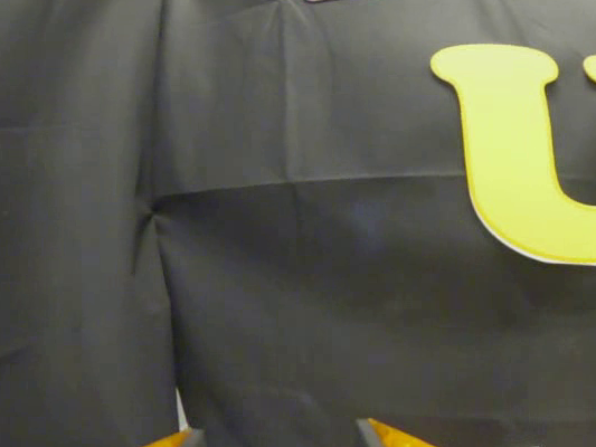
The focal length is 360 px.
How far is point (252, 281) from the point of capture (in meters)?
0.584

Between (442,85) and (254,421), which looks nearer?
(442,85)

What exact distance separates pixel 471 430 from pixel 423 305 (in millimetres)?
253

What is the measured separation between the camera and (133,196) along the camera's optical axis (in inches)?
24.53

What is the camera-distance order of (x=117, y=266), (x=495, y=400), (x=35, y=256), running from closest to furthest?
(x=495, y=400) → (x=35, y=256) → (x=117, y=266)

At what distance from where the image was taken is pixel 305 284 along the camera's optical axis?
1.779ft

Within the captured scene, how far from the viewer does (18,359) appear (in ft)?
1.285

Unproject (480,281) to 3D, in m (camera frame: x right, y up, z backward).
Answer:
(0.244, -0.079, -0.428)

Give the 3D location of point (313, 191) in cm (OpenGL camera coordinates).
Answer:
(2.3, 5.5, -53.1)

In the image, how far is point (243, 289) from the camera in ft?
1.933

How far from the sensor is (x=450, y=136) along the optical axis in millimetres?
436

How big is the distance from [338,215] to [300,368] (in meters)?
0.289

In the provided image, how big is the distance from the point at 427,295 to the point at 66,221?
57.8 centimetres

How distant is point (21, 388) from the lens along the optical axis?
15.00 inches

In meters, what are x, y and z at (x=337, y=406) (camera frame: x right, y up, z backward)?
(0.069, -0.338, -0.514)

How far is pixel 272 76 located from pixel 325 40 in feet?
0.375

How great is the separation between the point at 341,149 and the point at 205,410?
651 mm

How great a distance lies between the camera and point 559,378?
1.191 ft

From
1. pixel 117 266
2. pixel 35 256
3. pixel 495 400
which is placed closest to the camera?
pixel 495 400

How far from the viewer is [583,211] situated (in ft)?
1.148

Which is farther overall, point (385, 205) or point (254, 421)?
point (254, 421)

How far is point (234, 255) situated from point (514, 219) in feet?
1.451

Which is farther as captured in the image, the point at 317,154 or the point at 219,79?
the point at 219,79
